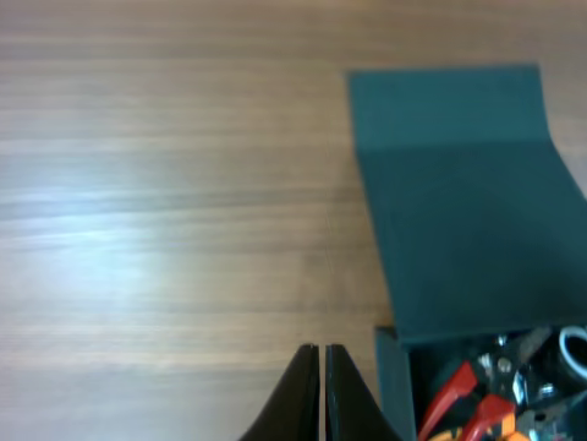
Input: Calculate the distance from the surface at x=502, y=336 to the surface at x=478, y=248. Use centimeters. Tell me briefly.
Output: Taking depth into account, the surface at x=502, y=336 and the surface at x=478, y=248 are 7.4 centimeters apart.
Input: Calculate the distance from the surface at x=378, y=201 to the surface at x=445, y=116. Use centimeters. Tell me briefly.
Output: Taking depth into account, the surface at x=378, y=201 and the surface at x=445, y=116 are 11.6 centimeters apart.
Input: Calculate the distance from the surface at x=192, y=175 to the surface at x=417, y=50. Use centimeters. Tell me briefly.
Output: Taking depth into account, the surface at x=192, y=175 and the surface at x=417, y=50 are 24.9 centimeters apart.
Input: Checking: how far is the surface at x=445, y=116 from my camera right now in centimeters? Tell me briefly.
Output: The camera sees the surface at x=445, y=116 at a depth of 37.6 centimeters.
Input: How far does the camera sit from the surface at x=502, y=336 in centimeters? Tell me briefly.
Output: The surface at x=502, y=336 appears at a camera distance of 31.0 centimeters.
